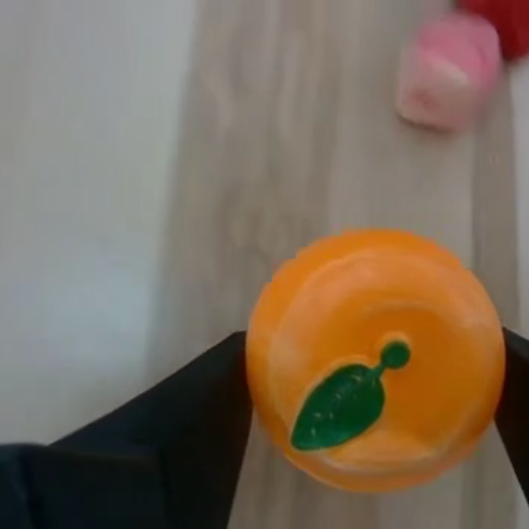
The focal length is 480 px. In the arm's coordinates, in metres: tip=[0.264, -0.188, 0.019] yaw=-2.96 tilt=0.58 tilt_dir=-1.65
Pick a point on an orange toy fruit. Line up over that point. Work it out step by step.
Orange toy fruit: pixel (373, 360)
Going straight down, the gripper lands at: (367, 352)
Gap right in the picture ≈ -0.005 m
Gap up in the picture ≈ -0.002 m
Picture right, in the arm's axes = (cos(yaw), sin(yaw)) = (cos(-2.96), sin(-2.96)) = (-0.984, -0.181)
Picture up, in the arm's axes = (-sin(yaw), cos(yaw)) = (0.181, -0.984)
Move = gap right × picture right + gap up × picture up = -0.005 × (-0.984, -0.181) + (-0.002) × (0.181, -0.984) = (0.005, 0.003) m
New position = tip + move = (0.264, -0.188) + (0.005, 0.003) = (0.269, -0.185) m
Distance to move = √(0.005² + 0.003²) = 0.006 m
Lined up already (within 0.02 m)? 0.006 < 0.02, so yes
